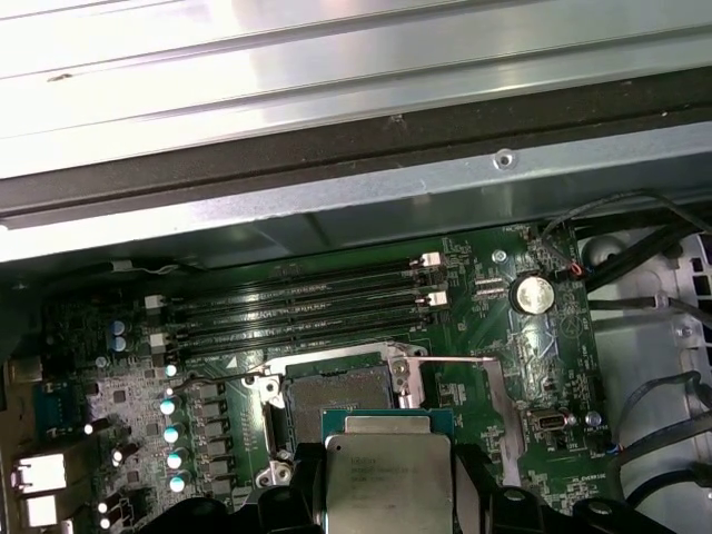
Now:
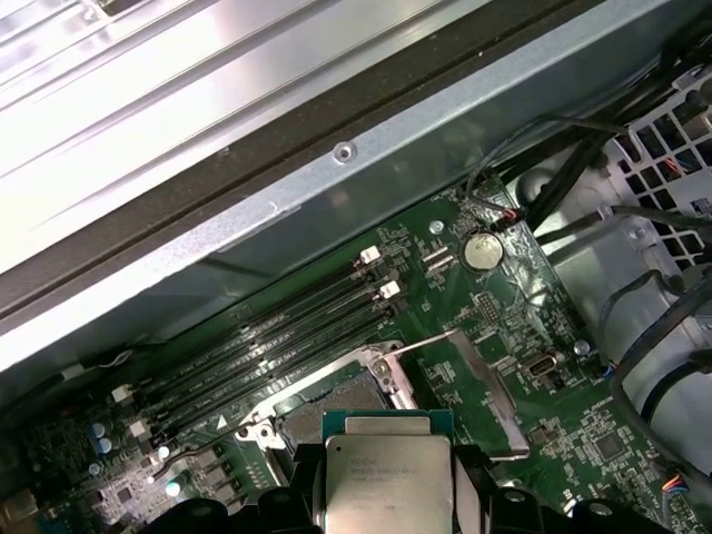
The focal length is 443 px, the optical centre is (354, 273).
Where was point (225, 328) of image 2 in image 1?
[267, 278]
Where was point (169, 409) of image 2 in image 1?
[189, 333]
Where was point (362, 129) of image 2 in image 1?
[529, 144]
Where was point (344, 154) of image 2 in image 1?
[504, 160]
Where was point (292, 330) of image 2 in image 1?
[328, 303]
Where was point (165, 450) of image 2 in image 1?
[172, 369]
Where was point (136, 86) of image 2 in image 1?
[262, 21]
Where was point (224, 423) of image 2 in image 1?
[234, 364]
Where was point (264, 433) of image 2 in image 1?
[269, 387]
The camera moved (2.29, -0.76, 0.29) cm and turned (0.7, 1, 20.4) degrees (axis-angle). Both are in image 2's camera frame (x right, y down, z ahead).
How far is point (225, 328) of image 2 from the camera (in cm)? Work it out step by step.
Match in image 1: (267, 278)
Lens distortion: small
Corrected for the turn = (267, 278) rotated by (-0.7, -1, -20.4) degrees = (267, 315)
Parallax in x = 267 - 225 = 42 px
Pixels from centre = 267 - 354 = -87 px
Depth = (focal length * move right - pixels from centre * move ahead) / parallax = (443 * 2.29 - (-87) * 0.29) / 42 = (1014.47 - (-25.23)) / 42 = 1039.7 / 42 = 24.8 cm
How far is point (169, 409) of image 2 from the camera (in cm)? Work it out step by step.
Match in image 1: (189, 333)
Lens distortion: small
Corrected for the turn = (189, 333) rotated by (-0.7, -1, -20.4) degrees = (212, 394)
Parallax in x = 212 - 169 = 43 px
Pixels from centre = 212 - 354 = -142 px
Depth = (focal length * move right - pixels from centre * move ahead) / parallax = (443 * 2.29 - (-142) * 0.29) / 43 = (1014.47 - (-41.18)) / 43 = 1055.65 / 43 = 24.6 cm
